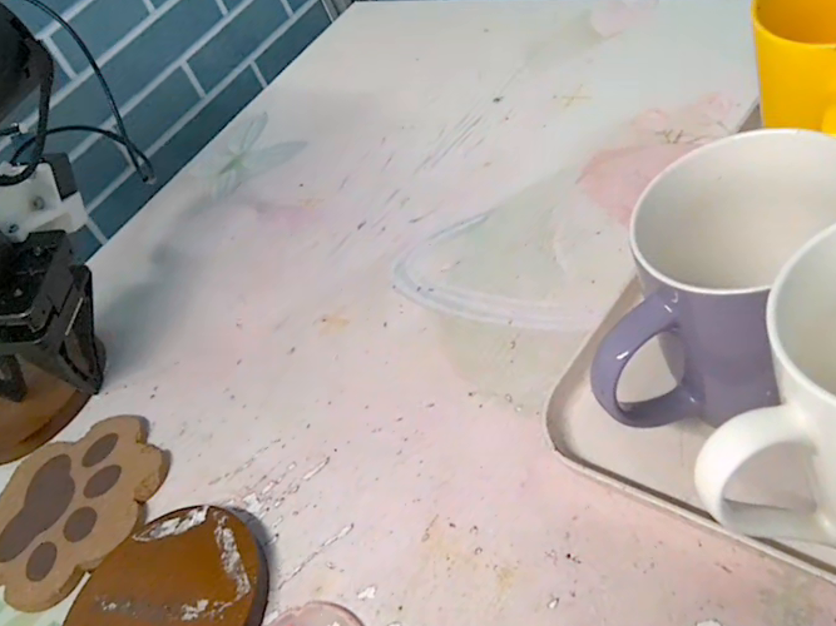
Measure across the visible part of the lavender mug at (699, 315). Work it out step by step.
True span: about 12.4 cm
Opposite edges: (644, 427), (794, 129)
Span in the image = sqrt((794 - 644)^2 + (427 - 129)^2) = 334 px
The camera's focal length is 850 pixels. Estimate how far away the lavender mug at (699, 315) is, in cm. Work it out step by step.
Distance = focal length * true span / span in the image = 850 * 12.4 / 334 = 31.6 cm
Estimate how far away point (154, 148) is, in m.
0.77
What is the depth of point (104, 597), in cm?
42.0
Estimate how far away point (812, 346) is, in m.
0.28
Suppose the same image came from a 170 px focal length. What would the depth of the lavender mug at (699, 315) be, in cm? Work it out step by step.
Distance = focal length * true span / span in the image = 170 * 12.4 / 334 = 6.3 cm
